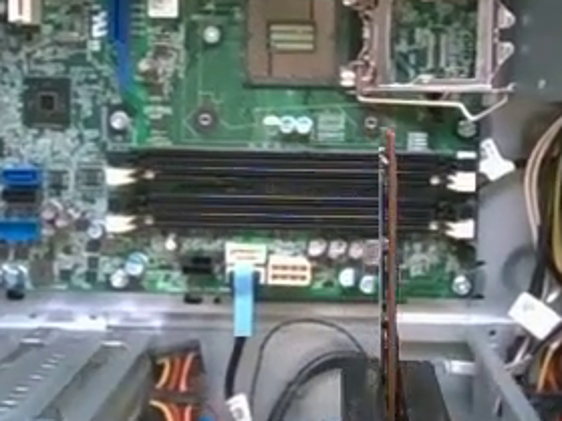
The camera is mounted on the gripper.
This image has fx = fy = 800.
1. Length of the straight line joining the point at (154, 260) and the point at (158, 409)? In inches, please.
3.0 in
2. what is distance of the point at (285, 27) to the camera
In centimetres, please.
35.4 cm
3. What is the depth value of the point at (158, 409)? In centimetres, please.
32.2 cm
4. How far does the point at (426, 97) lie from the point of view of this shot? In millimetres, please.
353 mm
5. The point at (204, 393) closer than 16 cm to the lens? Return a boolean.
false
